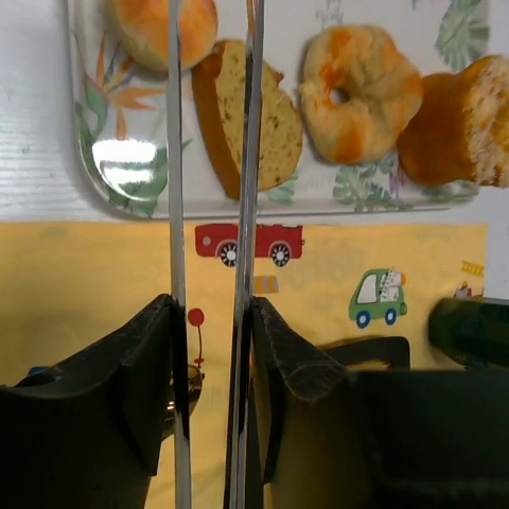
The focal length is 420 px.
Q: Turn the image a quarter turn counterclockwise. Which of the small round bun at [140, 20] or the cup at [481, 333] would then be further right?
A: the cup
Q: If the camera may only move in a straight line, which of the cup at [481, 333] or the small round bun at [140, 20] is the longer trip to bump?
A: the cup
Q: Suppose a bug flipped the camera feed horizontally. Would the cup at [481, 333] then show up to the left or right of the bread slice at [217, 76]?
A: left
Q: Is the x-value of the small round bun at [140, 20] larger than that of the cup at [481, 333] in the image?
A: no
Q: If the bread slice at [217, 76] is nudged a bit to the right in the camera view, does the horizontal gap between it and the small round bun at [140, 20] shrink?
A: no
